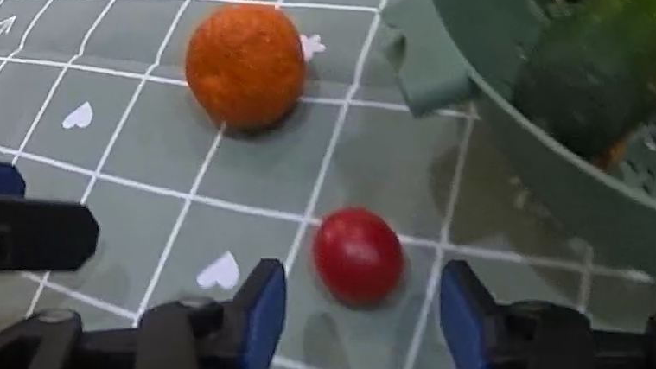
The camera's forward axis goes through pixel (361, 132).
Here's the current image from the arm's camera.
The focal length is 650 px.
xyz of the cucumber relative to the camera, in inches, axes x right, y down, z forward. (2.3, -0.6, 5.5)
